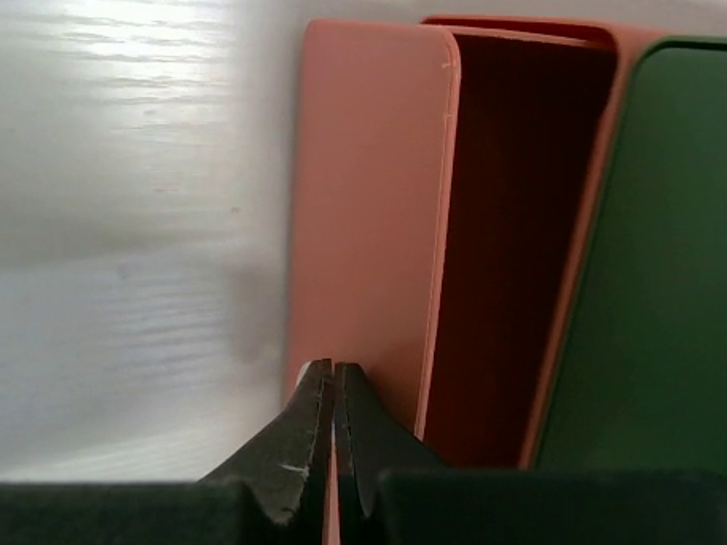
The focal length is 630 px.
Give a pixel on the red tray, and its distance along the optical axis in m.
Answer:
[364,207], 0.139 m

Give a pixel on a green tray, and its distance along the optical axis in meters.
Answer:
[715, 289], 0.104 meters

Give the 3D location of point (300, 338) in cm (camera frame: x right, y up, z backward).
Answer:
(-1.8, -1.9, -17.8)

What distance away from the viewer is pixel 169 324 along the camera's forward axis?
17.3cm

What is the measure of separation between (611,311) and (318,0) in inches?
4.12

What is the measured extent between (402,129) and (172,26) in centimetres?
6.4

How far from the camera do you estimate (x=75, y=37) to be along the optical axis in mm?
136

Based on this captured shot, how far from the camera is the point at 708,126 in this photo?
0.337 feet

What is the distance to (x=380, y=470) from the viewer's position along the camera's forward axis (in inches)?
3.25

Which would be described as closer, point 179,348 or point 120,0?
point 120,0

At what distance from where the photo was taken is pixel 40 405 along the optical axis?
0.536 feet

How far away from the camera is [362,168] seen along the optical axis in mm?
138

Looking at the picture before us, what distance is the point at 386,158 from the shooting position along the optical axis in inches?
5.11

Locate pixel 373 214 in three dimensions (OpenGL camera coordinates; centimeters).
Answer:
(0.2, 1.3, -13.6)

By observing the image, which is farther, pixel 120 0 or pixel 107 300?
pixel 107 300

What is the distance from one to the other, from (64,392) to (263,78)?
9.9 centimetres

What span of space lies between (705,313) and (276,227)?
111 millimetres

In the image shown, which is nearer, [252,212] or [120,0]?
[120,0]

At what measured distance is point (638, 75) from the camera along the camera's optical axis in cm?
11.2
